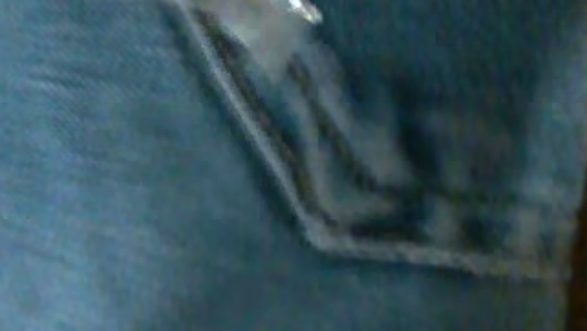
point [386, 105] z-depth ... 3.7 inches
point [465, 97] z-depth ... 3.6 inches
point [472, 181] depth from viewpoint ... 3.6 inches
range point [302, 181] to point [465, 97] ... 1.1 inches
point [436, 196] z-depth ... 3.6 inches
